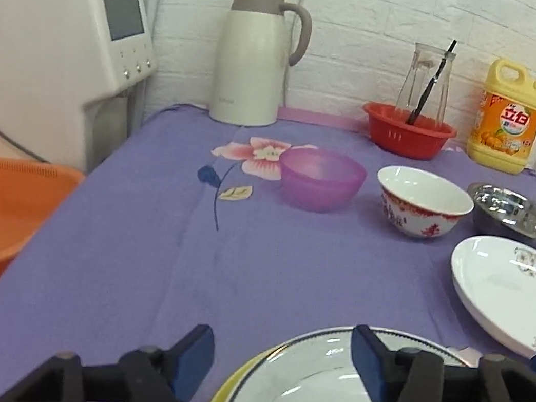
If this photo were mirrored left to right, would the white plate at <528, 302> end up on the left half?
yes
If you guide a person facing the camera toward the white plate at <528, 302> by clock directions, with 12 straight ahead, is it closer to 9 o'clock or 3 o'clock?
9 o'clock
